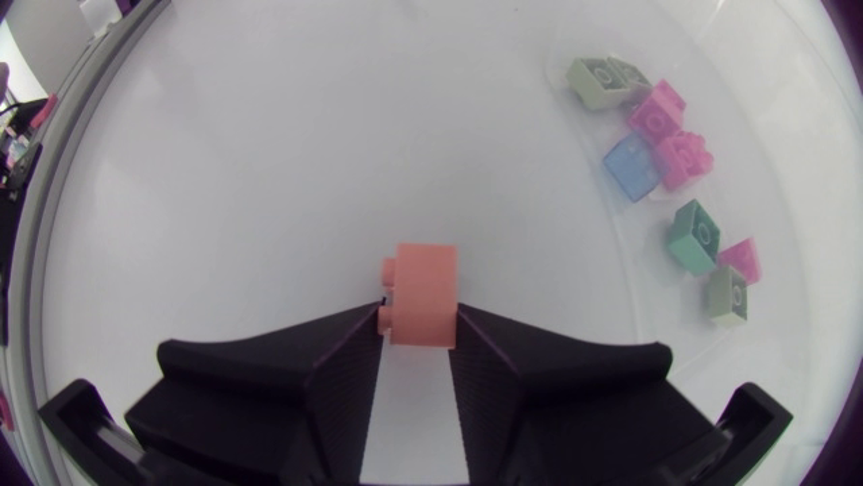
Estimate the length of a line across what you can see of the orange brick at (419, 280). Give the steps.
Real size ≈ 3.2 cm
Opposite edges: (415, 346), (422, 243)
Size in pixels = √((422 - 415)² + (346 - 243)²) = 103 px
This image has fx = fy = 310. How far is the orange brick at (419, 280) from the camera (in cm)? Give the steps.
Depth = focal length × real size / size in pixels = 310 × 3.2 / 103 = 9.6 cm
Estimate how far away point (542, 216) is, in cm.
13.8
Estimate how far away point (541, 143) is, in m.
0.15
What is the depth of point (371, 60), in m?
0.17
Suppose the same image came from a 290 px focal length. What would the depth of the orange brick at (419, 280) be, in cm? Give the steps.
Depth = focal length × real size / size in pixels = 290 × 3.2 / 103 = 9.0 cm
